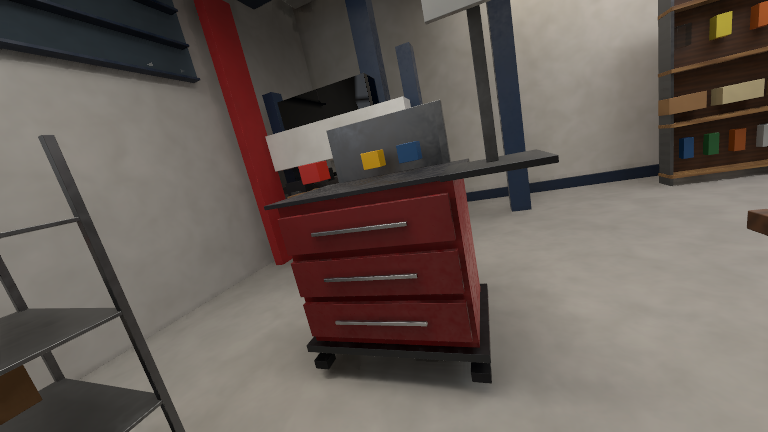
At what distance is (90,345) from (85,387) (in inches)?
57.46

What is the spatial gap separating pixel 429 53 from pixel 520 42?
1.344 meters

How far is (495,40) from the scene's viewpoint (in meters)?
3.316

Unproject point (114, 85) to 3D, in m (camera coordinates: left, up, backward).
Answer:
(2.327, 1.127, -2.408)

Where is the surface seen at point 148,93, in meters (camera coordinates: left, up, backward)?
(2.238, 1.164, -2.650)

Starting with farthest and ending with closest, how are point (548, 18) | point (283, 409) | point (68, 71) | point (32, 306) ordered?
point (548, 18)
point (68, 71)
point (32, 306)
point (283, 409)

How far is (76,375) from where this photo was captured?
1.985 metres

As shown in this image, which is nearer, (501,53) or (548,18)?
(501,53)

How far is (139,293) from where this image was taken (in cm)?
238.9

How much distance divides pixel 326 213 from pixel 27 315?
112.9 centimetres

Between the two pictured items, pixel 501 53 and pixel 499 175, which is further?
pixel 499 175

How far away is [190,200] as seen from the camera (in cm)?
289.5

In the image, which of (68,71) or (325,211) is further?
(68,71)

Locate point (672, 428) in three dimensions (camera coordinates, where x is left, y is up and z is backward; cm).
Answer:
(-97.0, -71.4, -93.7)

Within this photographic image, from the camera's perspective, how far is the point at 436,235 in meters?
1.058

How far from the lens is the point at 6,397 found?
2.653 feet

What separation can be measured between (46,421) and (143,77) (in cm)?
285.1

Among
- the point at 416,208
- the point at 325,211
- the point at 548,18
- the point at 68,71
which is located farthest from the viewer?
the point at 548,18

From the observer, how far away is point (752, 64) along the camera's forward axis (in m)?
3.019

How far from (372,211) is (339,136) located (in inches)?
30.41

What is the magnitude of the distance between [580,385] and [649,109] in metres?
4.487

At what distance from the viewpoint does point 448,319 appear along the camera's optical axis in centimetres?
113.7

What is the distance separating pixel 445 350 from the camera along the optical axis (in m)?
1.203
